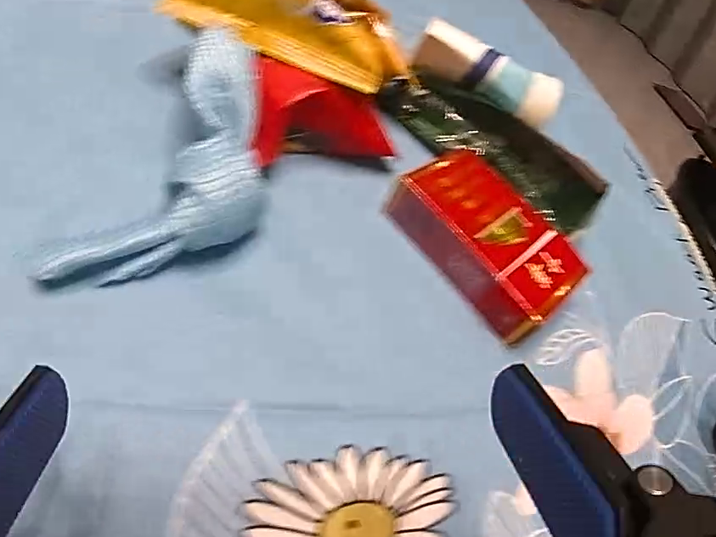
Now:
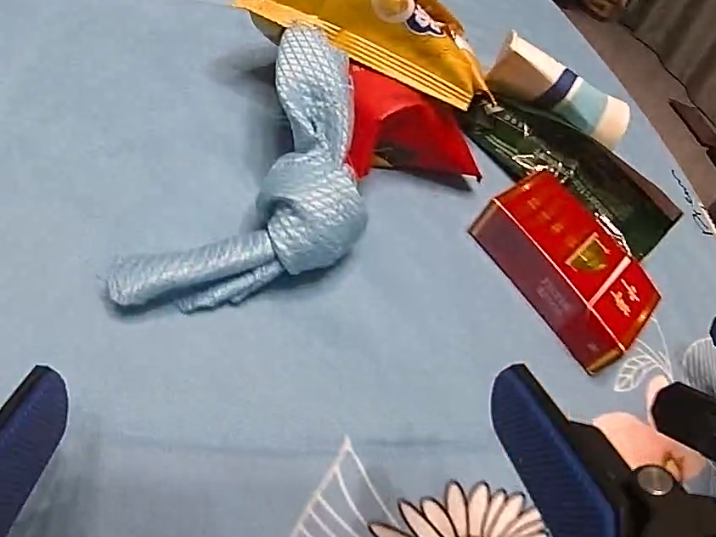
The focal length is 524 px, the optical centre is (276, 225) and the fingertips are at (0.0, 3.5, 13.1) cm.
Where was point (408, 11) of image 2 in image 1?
[314, 3]
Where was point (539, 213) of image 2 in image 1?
[452, 190]
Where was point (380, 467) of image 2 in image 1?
[276, 429]
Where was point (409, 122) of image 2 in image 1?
[321, 108]
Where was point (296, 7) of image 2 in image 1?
[214, 7]
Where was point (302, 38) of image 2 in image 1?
[215, 35]
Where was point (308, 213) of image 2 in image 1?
[205, 194]
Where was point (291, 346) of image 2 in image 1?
[193, 315]
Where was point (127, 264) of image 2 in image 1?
[49, 246]
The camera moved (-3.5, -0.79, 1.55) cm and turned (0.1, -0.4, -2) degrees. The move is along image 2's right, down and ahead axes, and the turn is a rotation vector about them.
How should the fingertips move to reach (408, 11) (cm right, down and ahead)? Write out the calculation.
In image 1: (314, 3)
Lens distortion: too large to triangulate
Depth by eye ≈ 20.8 cm
Right of the camera ≈ 5.7 cm
Down from the camera ≈ -9.2 cm
Offset = (right, down, depth) - fingertips = (5.7, -9.2, 20.8) - (0.0, 3.5, 13.1) = (5.7, -12.7, 7.7) cm
Between the fingers? no
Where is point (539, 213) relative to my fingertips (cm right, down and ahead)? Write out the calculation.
In image 1: (452, 190)
Lens distortion: too large to triangulate
Depth by eye ≈ 21.3 cm
Right of the camera ≈ 11.8 cm
Down from the camera ≈ -0.5 cm
Offset = (right, down, depth) - fingertips = (11.8, -0.5, 21.3) - (0.0, 3.5, 13.1) = (11.8, -4.0, 8.2) cm
Between the fingers? no
